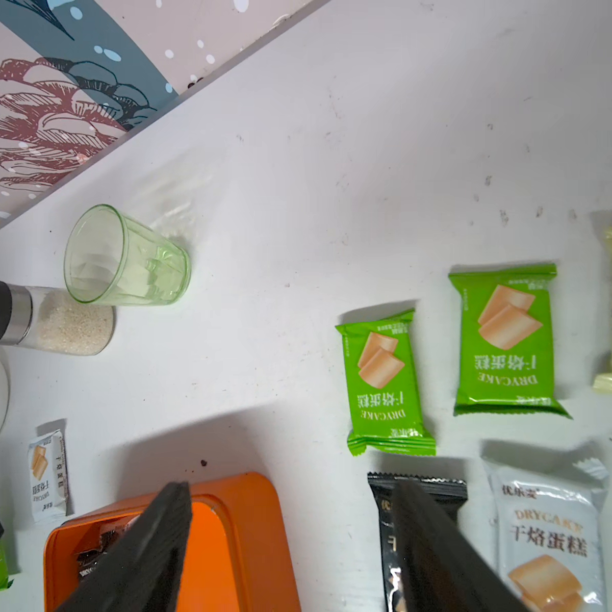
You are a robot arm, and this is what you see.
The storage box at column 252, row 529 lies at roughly 8.5 in from the camera.
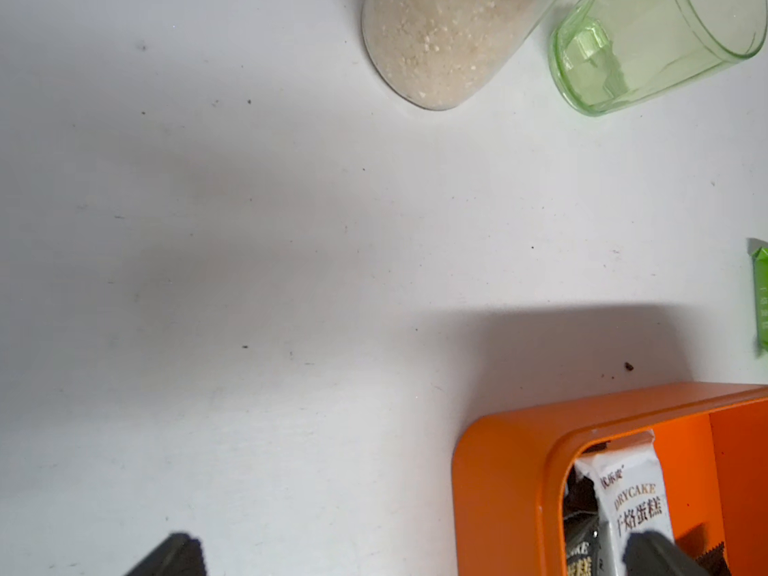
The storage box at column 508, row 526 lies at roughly 6.4 in from the camera.
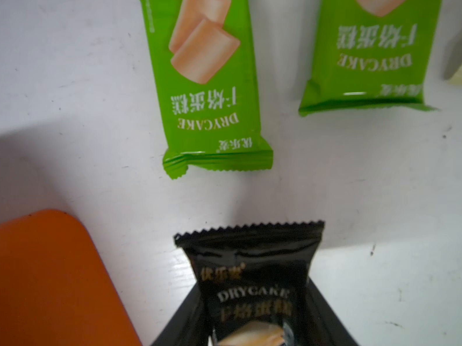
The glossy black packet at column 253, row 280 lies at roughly 2.7 in from the camera.
